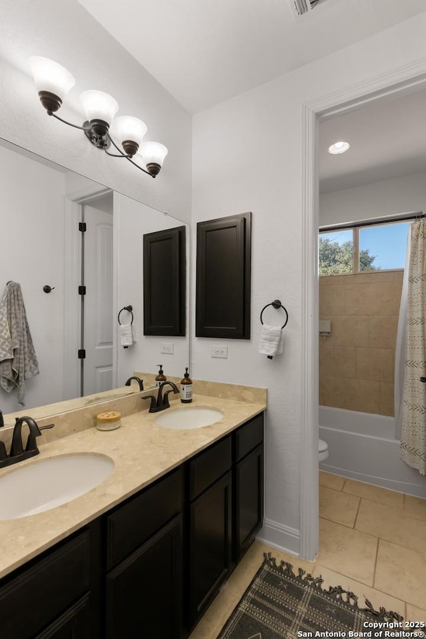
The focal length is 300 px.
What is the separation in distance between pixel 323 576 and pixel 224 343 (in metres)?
1.35

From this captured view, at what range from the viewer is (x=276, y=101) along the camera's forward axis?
182 centimetres

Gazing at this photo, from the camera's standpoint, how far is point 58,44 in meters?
1.30

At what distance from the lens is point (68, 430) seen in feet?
4.39

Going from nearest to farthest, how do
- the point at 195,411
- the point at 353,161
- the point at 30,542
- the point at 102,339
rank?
the point at 30,542, the point at 102,339, the point at 195,411, the point at 353,161

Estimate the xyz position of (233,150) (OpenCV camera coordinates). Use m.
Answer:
(0.13, -1.10, 1.97)

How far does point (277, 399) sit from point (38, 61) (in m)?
1.88

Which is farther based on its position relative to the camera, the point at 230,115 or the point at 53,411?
the point at 230,115

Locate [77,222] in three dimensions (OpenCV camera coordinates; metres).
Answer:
(-0.63, -0.45, 1.41)

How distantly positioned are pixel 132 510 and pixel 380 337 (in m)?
2.81

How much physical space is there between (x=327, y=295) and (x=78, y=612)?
311 cm

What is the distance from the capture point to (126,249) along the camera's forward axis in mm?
1696

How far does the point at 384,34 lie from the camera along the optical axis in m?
1.50

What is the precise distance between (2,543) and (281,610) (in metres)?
1.34

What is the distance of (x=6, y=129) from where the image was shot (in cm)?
115

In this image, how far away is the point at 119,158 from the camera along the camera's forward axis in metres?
1.62

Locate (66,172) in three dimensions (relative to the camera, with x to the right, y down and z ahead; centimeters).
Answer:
(-65, -66, 136)

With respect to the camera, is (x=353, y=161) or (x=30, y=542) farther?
(x=353, y=161)

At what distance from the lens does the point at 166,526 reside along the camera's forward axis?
3.48ft

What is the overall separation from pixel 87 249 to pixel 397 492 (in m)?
2.86

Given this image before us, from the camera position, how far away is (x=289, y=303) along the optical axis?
1754 millimetres

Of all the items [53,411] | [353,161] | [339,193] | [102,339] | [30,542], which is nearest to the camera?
[30,542]
